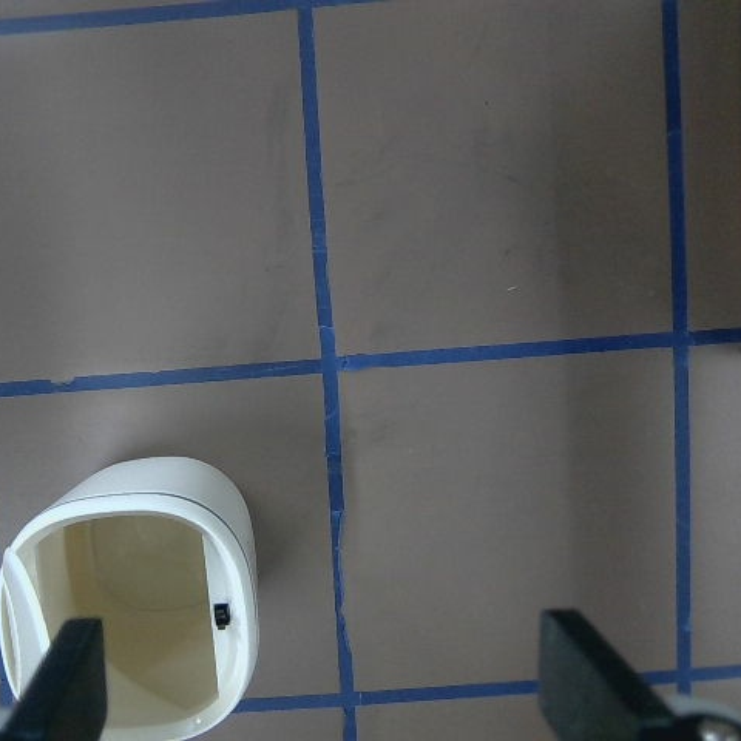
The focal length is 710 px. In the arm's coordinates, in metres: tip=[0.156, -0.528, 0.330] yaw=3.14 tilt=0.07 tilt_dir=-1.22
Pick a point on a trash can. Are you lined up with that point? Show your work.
Trash can: pixel (139, 508)
Going straight down, the gripper lands at: (295, 440)
Gap right in the picture ≈ -0.080 m
Gap up in the picture ≈ -0.016 m
Picture right, in the arm's axes = (cos(yaw), sin(yaw)) = (cos(3.14), sin(3.14)) = (-1.000, 0.002)
Picture up, in the arm's axes = (-sin(yaw), cos(yaw)) = (-0.002, -1.000)
Move = gap right × picture right + gap up × picture up = -0.080 × (-1.000, 0.002) + (-0.016) × (-0.002, -1.000) = (0.080, 0.016) m
New position = tip + move = (0.156, -0.528) + (0.080, 0.016) = (0.236, -0.512) m
Distance to move = √(0.080² + 0.016²) = 0.082 m
Lined up (within 0.02 m)? 0.082 ≥ 0.02, so no
